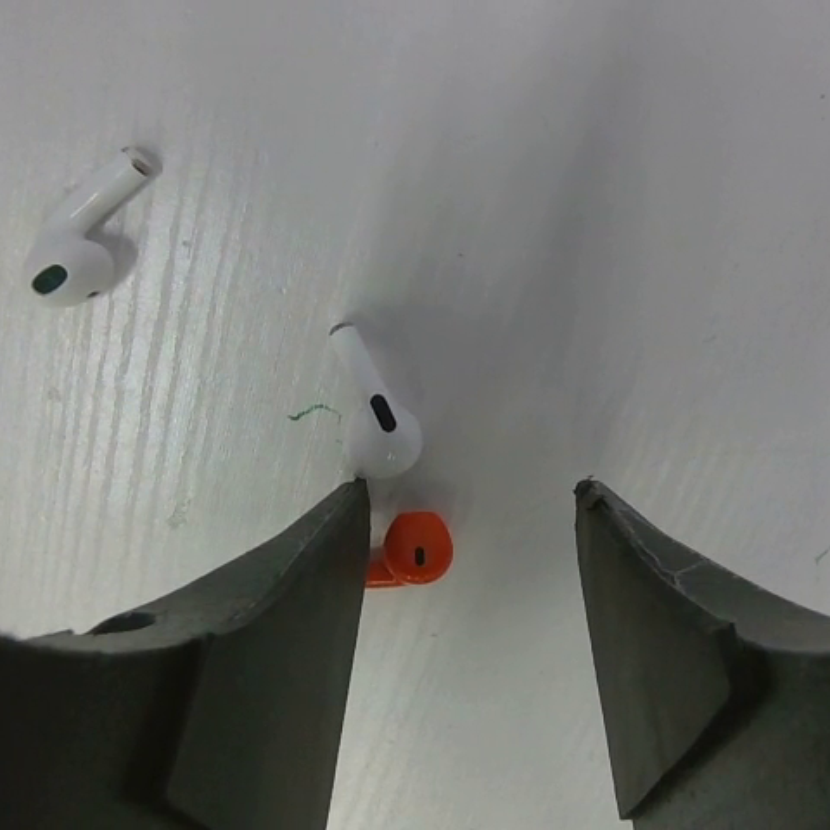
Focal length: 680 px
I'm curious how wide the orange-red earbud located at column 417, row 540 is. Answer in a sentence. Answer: It's about 1.5 cm across.
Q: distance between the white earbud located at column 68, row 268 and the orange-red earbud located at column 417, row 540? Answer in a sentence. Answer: The distance is about 8.7 cm.
